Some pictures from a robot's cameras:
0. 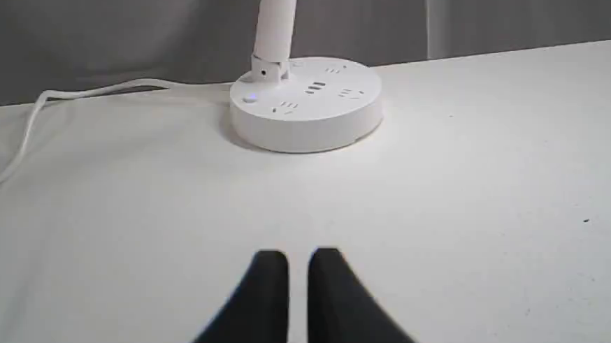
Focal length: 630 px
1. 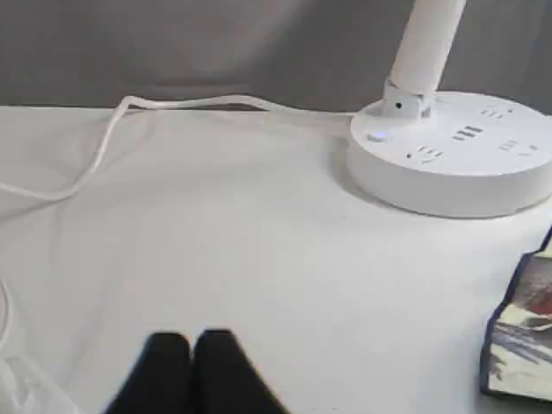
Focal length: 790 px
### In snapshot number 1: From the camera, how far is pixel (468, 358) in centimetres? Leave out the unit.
42.0

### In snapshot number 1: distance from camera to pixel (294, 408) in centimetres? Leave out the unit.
38.5

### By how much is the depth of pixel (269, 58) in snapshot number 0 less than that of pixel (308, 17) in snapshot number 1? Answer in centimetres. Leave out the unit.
66.1

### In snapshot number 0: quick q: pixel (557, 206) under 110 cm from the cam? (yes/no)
Yes

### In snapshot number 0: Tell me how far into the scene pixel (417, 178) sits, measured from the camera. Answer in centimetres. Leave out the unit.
50.4

